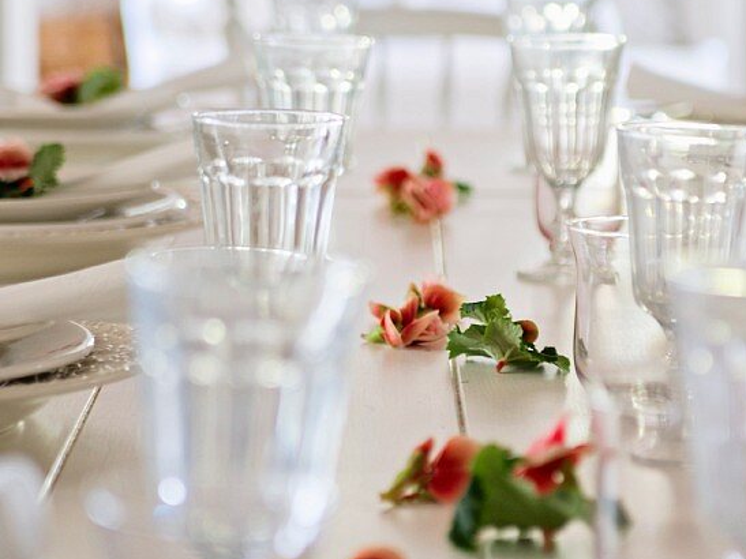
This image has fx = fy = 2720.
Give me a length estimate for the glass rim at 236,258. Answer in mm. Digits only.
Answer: 82
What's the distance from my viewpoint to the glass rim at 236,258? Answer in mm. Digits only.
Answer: 920
